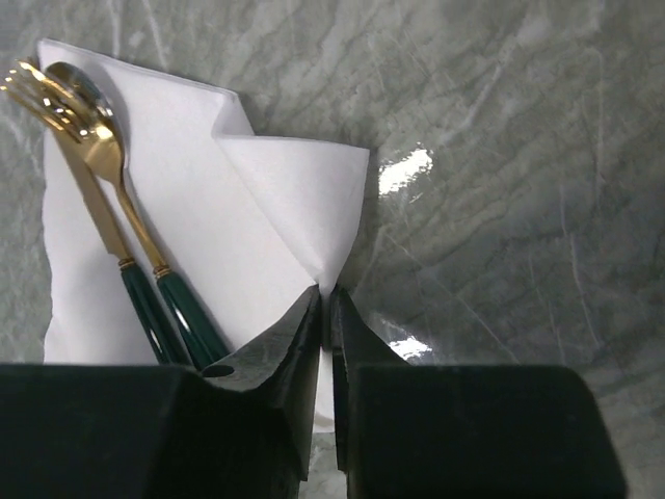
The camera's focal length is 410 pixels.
Prompt: How far is the thin white paper napkin at <244, 234> away from point <102, 108>, in metres? Answer in JSON.
Response: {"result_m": 0.091}

Prompt: I'd like the distance from the camera to the utensils at <189, 310>. [metres] Answer in JSON.
Response: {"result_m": 0.185}

Prompt: From this vantage point, how far off is the thin white paper napkin at <244, 234>, in metres? Answer in JSON.
Response: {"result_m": 0.170}

Prompt: Measure the straight-line distance from point <543, 108> to the utensils at <189, 310>. [metres] Answer in JSON.
Response: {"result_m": 0.159}

Prompt: In this image, is point <213, 107> over 0.2 m away from the camera? Answer in JSON.
Response: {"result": false}

Prompt: how far away is point <346, 337> from the camera in this shot
[metres] Answer in JSON.
Response: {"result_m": 0.099}

Prompt: What's the depth of point <627, 193> in this frame, in metres? Answer in JSON.
Response: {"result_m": 0.110}

Prompt: What distance is there between point <89, 40> and point <213, 107>, in metres? Answer in JSON.
Response: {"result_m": 0.078}

